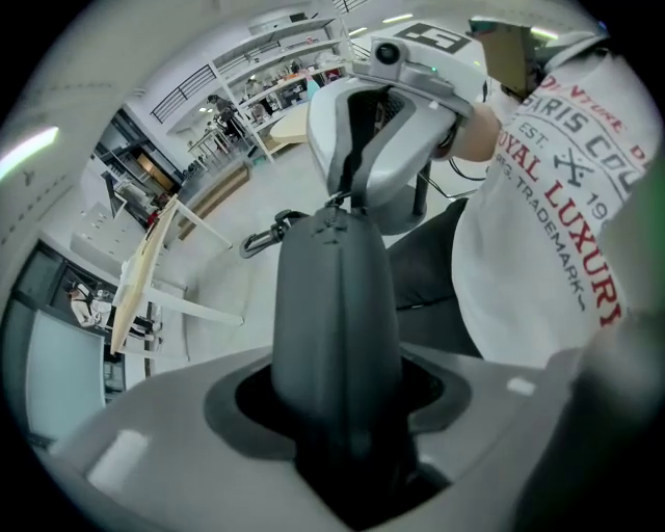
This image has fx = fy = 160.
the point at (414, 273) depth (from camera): 0.337 m.
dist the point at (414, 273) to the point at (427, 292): 0.052 m.
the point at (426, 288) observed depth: 0.316 m.
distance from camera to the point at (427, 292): 0.315 m.
